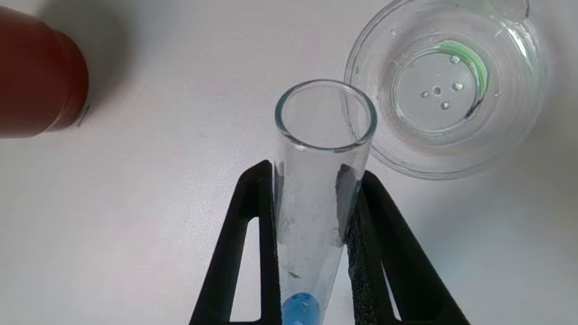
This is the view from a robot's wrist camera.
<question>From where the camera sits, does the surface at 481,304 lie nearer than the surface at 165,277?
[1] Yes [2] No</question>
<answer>[1] Yes</answer>
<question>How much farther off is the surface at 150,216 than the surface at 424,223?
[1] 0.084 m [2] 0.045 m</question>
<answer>[2] 0.045 m</answer>
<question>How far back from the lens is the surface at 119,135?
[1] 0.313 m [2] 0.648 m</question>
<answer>[1] 0.313 m</answer>
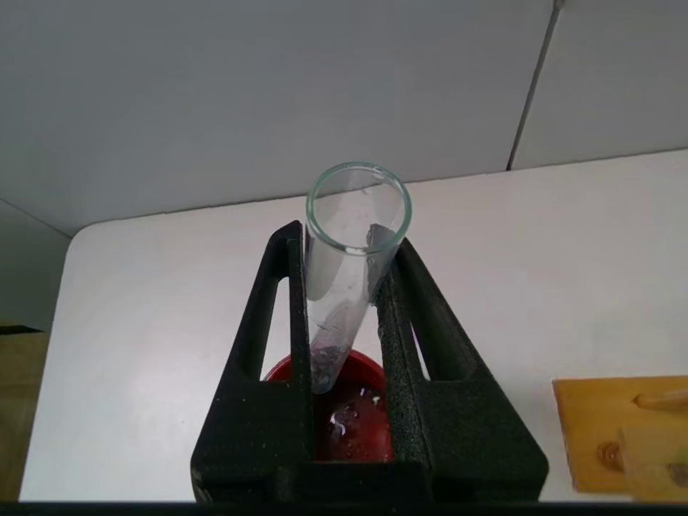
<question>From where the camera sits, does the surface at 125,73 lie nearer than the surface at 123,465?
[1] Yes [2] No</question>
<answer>[1] Yes</answer>
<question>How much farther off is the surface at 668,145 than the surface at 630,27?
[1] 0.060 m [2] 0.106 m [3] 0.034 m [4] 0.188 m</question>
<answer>[2] 0.106 m</answer>
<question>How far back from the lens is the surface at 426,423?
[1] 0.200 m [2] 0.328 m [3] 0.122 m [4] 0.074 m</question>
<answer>[4] 0.074 m</answer>
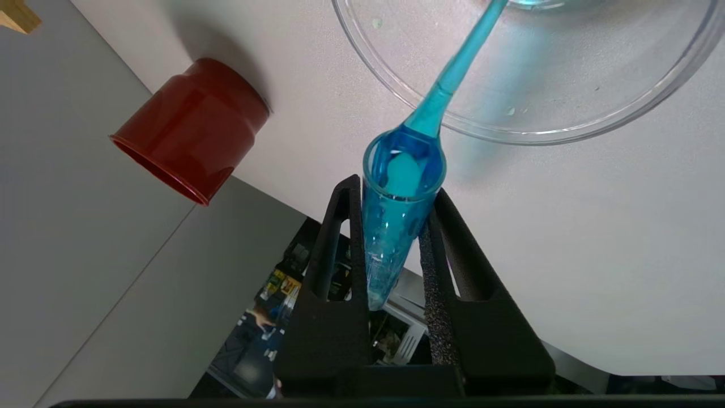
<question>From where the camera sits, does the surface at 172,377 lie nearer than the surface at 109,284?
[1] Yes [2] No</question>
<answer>[2] No</answer>
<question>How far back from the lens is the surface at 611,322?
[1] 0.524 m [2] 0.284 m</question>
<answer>[2] 0.284 m</answer>
